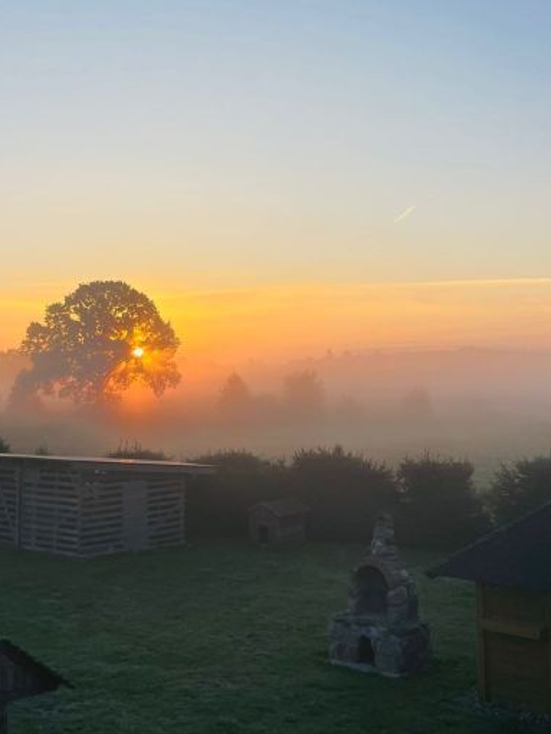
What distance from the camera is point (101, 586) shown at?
26.1 meters

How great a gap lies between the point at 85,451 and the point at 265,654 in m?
48.7

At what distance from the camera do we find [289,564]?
101ft

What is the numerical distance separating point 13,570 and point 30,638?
8182 millimetres

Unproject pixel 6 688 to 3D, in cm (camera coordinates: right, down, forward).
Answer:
(-302, 361, 1075)

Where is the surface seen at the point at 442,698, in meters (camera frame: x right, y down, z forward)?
(2.90, 5.81, 17.25)

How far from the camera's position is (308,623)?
891 inches

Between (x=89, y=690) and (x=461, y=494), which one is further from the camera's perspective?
(x=461, y=494)

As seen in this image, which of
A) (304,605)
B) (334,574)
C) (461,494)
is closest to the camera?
(304,605)

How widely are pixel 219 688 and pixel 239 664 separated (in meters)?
1.61

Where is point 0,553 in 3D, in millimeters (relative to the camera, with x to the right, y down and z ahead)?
(-8916, 6063, 31022)

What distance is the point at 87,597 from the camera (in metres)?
24.5

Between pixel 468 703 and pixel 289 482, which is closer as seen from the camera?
pixel 468 703

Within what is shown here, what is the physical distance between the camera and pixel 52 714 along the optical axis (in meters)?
15.6

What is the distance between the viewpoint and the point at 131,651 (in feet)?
64.1

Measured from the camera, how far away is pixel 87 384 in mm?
70937

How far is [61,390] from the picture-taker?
72324 millimetres

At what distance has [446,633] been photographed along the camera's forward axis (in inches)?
884

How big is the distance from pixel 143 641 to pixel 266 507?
1417 cm

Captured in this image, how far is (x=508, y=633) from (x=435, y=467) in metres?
20.0

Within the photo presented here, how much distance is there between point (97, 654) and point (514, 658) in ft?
26.4

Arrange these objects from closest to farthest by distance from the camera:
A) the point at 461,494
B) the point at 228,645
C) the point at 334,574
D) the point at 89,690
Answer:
the point at 89,690, the point at 228,645, the point at 334,574, the point at 461,494
